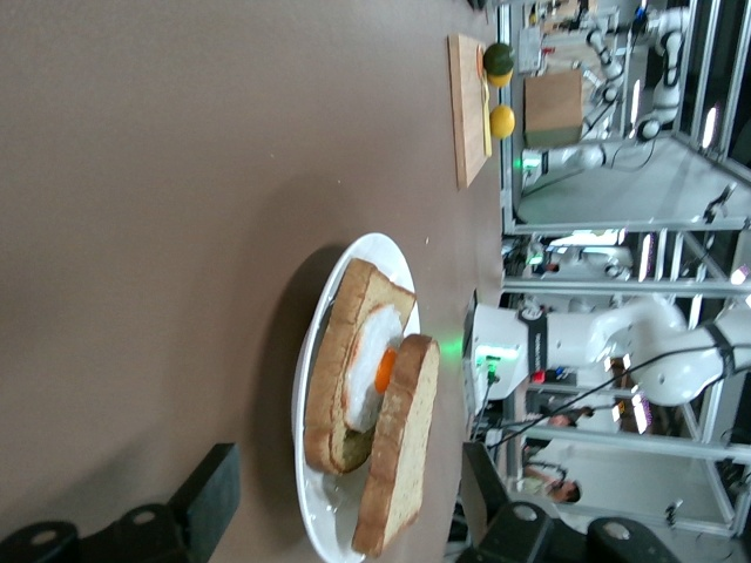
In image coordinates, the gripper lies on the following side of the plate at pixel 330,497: right.
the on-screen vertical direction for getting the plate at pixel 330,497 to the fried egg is up
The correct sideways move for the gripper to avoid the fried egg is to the left.
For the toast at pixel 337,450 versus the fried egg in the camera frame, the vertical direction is down.
